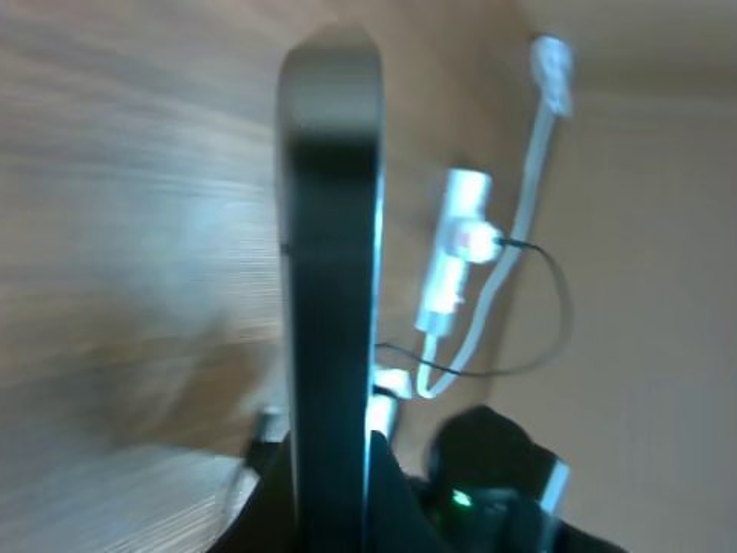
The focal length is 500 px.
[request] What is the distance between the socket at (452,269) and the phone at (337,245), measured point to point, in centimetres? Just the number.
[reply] 57.3
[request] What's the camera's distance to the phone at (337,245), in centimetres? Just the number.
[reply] 4.8
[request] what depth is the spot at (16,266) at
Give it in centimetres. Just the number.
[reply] 22.1
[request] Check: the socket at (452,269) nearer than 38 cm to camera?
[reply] no
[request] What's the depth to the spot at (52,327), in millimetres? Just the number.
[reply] 243
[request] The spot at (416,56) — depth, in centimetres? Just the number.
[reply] 46.9
